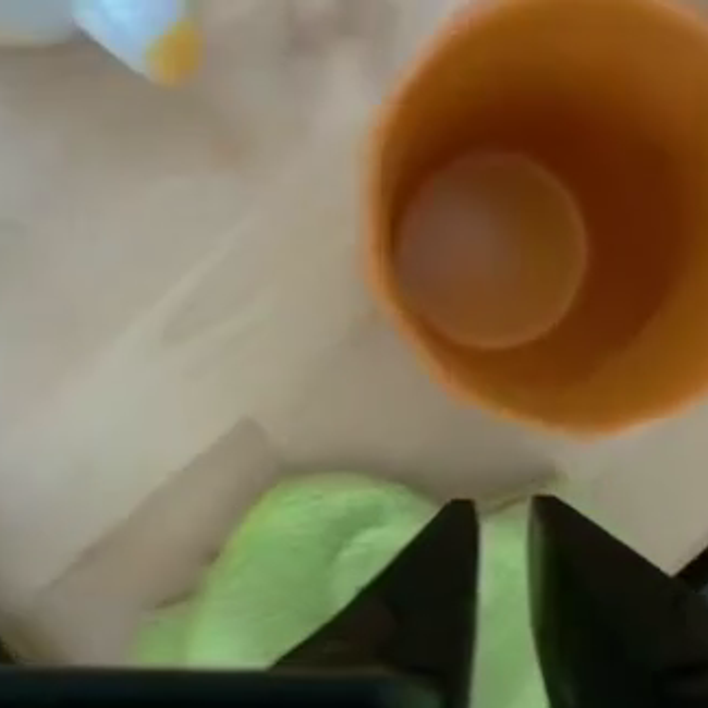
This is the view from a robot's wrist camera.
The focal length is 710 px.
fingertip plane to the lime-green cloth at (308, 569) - 9 cm
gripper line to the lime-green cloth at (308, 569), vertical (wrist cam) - down: 7 cm
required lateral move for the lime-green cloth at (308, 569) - left
